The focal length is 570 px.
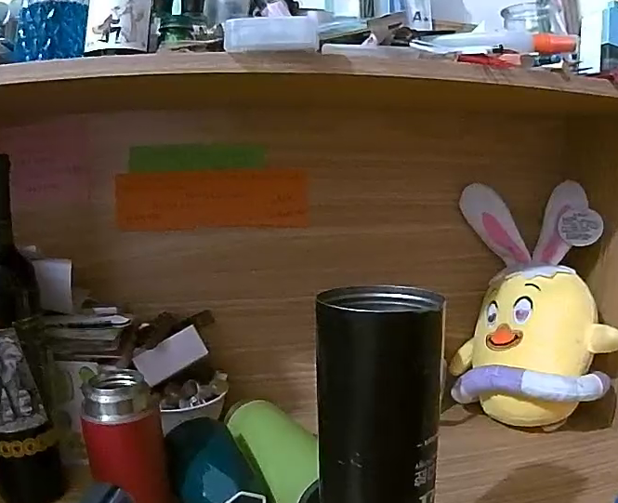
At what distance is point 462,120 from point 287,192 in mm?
222

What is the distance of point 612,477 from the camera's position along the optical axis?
17.91 inches

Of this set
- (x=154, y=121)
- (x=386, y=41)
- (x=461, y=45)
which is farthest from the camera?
(x=154, y=121)

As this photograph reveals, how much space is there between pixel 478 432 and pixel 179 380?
32.2 centimetres

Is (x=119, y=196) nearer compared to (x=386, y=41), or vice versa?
(x=386, y=41)

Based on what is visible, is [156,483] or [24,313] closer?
[156,483]

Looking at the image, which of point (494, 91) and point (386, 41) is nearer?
point (386, 41)

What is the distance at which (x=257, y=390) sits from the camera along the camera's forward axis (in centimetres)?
64.9

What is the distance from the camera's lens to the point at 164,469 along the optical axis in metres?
0.396

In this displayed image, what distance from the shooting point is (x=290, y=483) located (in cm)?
39.3

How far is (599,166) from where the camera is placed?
1.933 ft

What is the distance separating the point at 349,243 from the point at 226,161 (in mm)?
167

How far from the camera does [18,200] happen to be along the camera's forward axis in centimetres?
57.7

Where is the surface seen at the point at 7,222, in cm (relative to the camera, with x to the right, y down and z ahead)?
(-24.8, -3.1, 42.4)

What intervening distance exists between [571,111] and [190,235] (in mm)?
436

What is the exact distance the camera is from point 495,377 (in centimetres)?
54.0

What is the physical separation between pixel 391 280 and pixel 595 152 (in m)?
0.286

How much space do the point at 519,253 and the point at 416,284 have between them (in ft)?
0.419

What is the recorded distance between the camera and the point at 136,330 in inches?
21.82

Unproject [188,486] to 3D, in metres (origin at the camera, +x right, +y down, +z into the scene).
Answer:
(-0.095, 0.174, 0.401)

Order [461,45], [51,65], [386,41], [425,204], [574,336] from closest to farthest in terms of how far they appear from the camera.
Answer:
[51,65] < [386,41] < [461,45] < [574,336] < [425,204]

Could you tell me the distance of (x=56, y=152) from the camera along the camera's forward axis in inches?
22.78

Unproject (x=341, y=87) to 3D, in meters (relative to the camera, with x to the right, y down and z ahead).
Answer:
(0.025, -0.139, 0.470)
